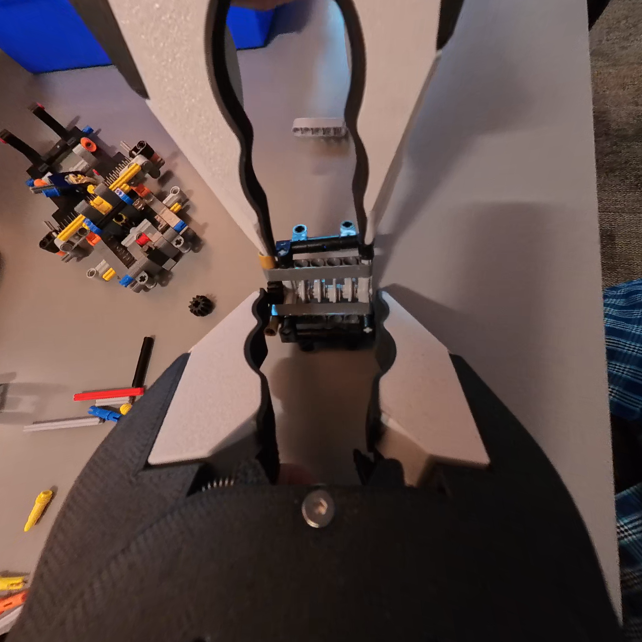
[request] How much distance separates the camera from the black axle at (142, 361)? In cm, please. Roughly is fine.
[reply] 17 cm
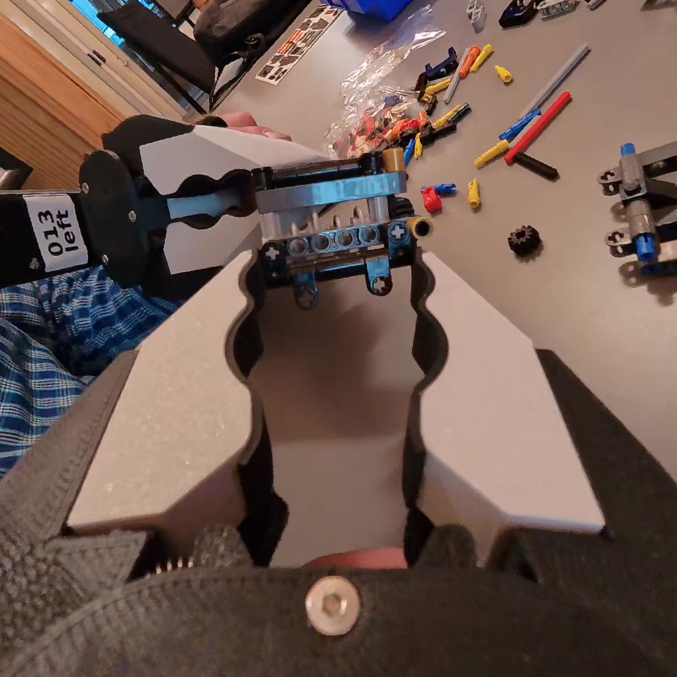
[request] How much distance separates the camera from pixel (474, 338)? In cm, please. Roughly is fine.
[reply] 10 cm
